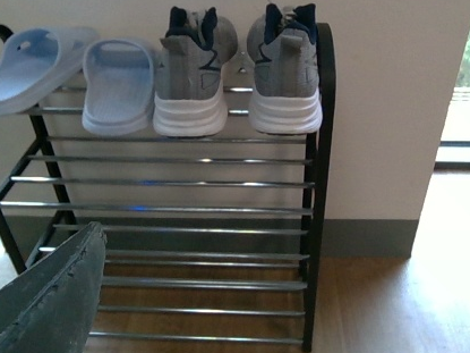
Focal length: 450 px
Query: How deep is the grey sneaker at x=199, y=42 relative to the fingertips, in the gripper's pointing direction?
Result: Approx. 0.395m.
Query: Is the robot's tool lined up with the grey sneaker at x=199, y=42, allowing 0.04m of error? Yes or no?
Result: No.
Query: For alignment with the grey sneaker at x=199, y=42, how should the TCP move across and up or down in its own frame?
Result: 0.070m left, 0.084m down.
